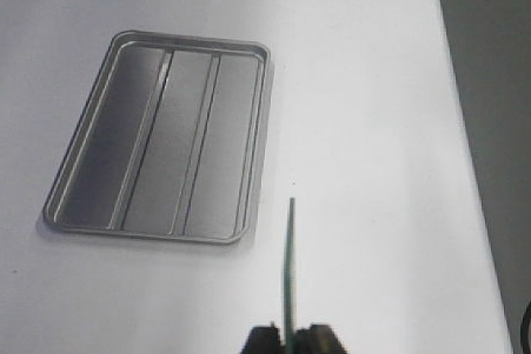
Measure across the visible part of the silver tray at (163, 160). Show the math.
Physical size ≈ 14.9 cm
Opposite edges: (77, 128), (262, 147)
Apparent size = √((262 − 77)² + (147 − 128)²) = 186 px
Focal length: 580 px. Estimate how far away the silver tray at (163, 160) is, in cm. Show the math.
Depth = focal length × physical size / apparent size = 580 × 14.9 / 186 = 46.5 cm
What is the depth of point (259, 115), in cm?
49.5
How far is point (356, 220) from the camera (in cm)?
43.5
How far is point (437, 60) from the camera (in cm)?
56.1
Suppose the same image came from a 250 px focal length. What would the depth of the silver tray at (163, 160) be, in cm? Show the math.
Depth = focal length × physical size / apparent size = 250 × 14.9 / 186 = 20.0 cm
